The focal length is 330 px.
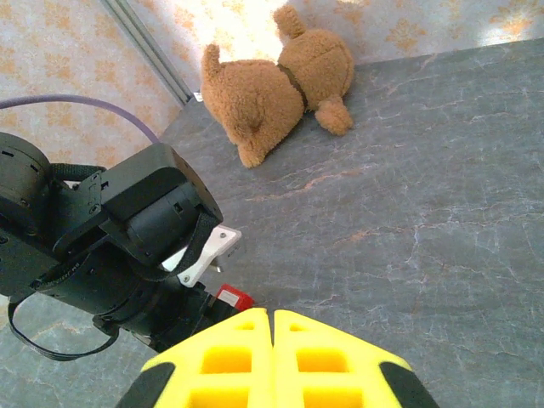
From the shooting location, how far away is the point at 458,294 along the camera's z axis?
0.949ft

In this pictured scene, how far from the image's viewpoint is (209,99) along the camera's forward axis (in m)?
0.477

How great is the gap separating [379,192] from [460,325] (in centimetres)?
16.8

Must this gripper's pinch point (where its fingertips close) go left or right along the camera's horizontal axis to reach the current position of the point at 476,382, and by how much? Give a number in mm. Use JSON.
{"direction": "right", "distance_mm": 151}

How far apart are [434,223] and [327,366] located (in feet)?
1.005

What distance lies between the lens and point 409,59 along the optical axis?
0.533 metres

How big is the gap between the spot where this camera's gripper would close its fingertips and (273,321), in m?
0.262

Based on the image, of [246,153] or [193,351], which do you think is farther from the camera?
[246,153]

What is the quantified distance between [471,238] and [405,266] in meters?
0.066

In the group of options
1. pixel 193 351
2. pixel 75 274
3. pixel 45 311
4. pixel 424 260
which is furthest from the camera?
pixel 45 311

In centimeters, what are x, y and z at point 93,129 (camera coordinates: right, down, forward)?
(-39.7, -15.6, 71.8)

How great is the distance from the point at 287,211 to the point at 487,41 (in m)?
0.376

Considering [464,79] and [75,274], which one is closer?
[75,274]

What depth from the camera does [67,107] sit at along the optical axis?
0.675 meters

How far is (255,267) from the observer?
1.335ft

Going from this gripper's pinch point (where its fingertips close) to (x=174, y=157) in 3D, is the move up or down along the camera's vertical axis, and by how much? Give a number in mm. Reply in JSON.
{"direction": "up", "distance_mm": 64}

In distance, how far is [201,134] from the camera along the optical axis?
26.80 inches

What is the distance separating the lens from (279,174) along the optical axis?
1.623 feet

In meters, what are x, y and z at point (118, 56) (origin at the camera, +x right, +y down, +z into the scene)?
(-0.355, -0.327, 0.745)

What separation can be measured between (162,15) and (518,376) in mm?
820

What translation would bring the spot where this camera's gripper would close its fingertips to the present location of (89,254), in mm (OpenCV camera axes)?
(-118, -1, 116)

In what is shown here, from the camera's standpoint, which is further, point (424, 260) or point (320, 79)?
point (320, 79)

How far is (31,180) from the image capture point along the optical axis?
19.3cm

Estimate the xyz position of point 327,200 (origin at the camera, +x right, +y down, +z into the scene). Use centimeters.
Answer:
(6.6, -0.1, 42.3)

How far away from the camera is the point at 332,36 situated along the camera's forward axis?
1.627ft

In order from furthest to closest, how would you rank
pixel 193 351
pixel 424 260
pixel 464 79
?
pixel 464 79
pixel 424 260
pixel 193 351

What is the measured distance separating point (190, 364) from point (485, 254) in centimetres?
31.5
